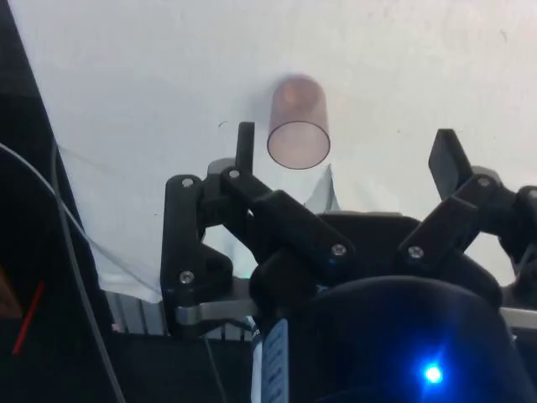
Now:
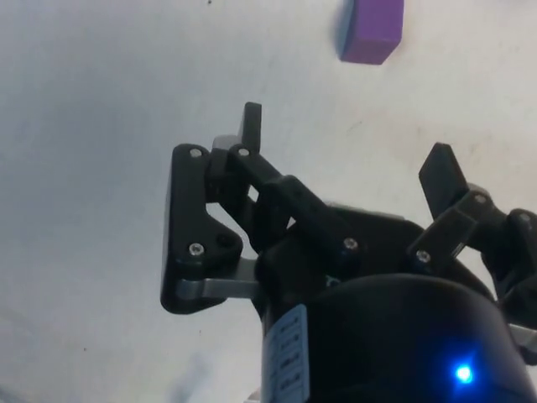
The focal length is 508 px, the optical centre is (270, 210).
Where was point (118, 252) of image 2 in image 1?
[159, 136]
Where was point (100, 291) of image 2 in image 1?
[154, 169]
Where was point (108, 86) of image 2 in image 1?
[122, 13]
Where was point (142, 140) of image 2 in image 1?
[152, 49]
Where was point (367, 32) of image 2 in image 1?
out of view
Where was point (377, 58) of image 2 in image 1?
out of view
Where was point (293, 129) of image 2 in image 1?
[250, 22]
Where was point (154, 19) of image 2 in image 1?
out of view
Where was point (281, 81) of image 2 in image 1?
out of view
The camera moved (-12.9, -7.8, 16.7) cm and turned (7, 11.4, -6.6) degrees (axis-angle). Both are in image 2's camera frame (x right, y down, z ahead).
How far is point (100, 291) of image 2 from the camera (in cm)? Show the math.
Same point in image 1: (154, 169)
Lens distortion: small
Corrected for the turn = (154, 169) rotated by (-7, -11.4, 6.6) degrees = (44, 211)
Parallax in y = 211 - 291 = -80 px
Pixels from centre = 211 - 210 = 1 px
Depth = (focal length · move down - pixels from centre · move ahead) / parallax = (508 · (-7.8) - 1 · 16.7) / (-80) = (-3962.4 - 16.7) / (-80) = -3979.1 / (-80) = 49.7 cm
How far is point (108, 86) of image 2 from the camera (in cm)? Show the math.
Same point in image 1: (122, 13)
Lens distortion: small
Corrected for the turn = (122, 13) rotated by (-7, -11.4, 6.6) degrees = (35, 48)
Parallax in x = 35 - 108 = -73 px
Pixels from centre = 35 - 270 = -235 px
Depth = (focal length · move right - pixels from centre · move ahead) / parallax = (508 · (-12.9) - (-235) · 16.7) / (-73) = (-6553.2 - (-3924.5)) / (-73) = -2628.7 / (-73) = 36.0 cm
